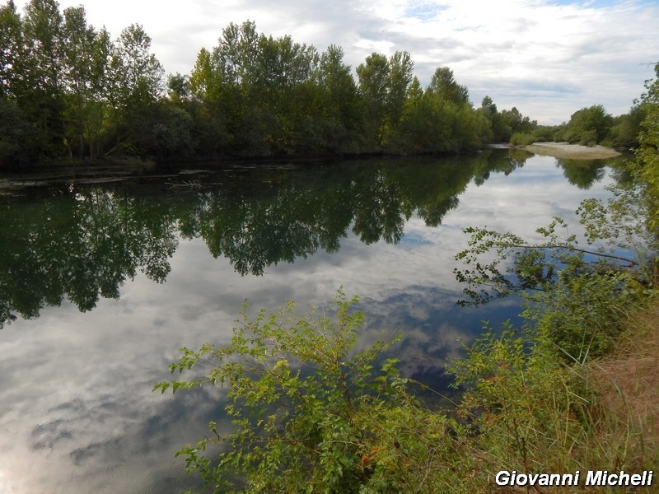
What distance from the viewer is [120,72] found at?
3966cm

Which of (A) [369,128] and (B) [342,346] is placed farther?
(A) [369,128]

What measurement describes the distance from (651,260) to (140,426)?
13643mm

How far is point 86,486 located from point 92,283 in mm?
8930

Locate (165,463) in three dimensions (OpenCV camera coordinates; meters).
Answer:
(-2.41, 3.18, 5.68)

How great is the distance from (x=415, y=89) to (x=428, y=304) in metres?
75.1

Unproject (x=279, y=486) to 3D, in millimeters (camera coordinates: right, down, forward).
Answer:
(-566, 2716, 4387)

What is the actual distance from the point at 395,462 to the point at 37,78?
144ft

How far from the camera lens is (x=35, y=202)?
73.2 feet

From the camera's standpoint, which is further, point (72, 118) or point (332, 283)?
point (72, 118)

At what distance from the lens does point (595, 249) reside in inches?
583

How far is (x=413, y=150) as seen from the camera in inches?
2844

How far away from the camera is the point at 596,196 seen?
29.8 metres

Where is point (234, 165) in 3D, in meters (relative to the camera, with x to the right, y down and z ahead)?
(-11.06, -9.43, 44.94)

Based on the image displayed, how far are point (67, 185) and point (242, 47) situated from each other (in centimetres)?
3072

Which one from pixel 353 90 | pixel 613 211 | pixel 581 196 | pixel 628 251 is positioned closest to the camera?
pixel 613 211

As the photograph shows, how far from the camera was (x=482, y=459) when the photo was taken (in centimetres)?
307

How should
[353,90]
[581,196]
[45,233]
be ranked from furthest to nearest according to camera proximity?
[353,90] → [581,196] → [45,233]

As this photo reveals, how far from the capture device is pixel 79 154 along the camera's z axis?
127 feet

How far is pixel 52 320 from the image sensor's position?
10242 mm

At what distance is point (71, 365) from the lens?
8.26m

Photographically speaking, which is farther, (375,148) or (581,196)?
(375,148)

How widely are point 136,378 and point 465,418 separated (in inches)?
246
